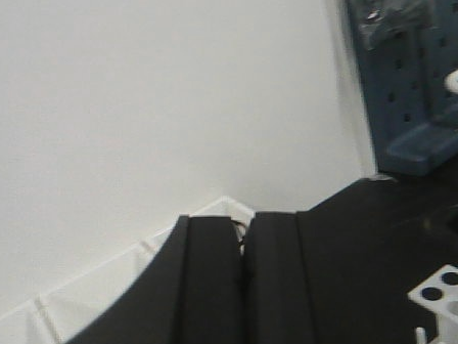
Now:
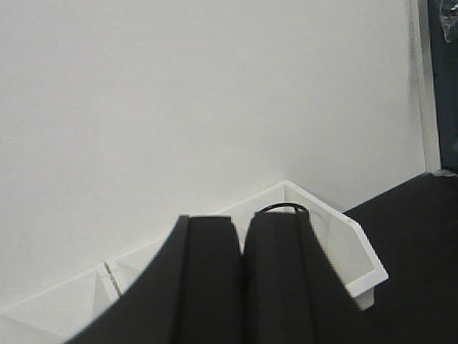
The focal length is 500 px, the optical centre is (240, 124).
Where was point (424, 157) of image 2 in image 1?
[360, 162]
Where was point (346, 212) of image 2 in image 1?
hidden
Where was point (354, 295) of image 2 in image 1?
hidden
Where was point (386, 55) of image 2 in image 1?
[313, 67]
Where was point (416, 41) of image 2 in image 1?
[340, 51]
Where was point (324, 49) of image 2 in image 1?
[250, 65]
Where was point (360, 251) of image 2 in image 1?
hidden
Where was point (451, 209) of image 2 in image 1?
[388, 214]
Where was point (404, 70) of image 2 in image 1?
[331, 80]
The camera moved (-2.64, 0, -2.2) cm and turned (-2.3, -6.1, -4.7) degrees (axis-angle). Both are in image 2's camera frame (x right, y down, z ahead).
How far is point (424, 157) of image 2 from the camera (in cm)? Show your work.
Same point in image 1: (360, 162)
Lens distortion: small
With the camera's turn undone = (360, 162) rotated by (2.3, 6.1, 4.7) degrees = (415, 155)
Shift in x = 415 - 424 = -9 px, too small to triangulate
Depth: about 99.0 cm
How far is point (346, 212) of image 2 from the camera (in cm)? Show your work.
Same point in image 1: hidden, so can't triangulate
Depth: about 92.4 cm
